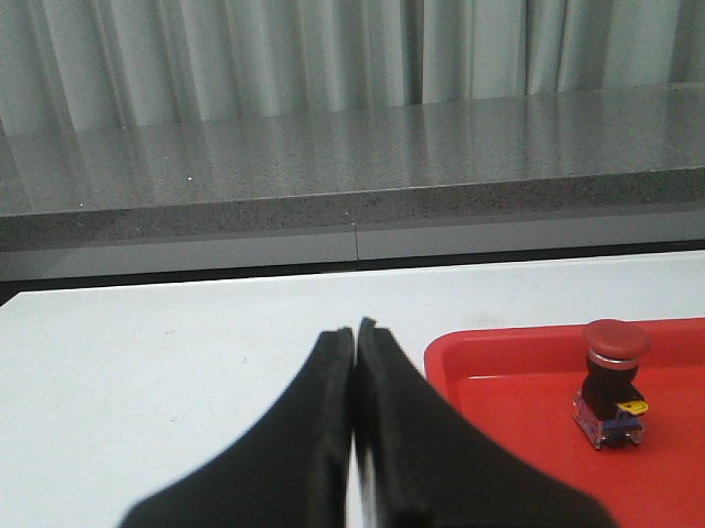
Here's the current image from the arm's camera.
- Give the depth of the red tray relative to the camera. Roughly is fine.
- About 41 cm
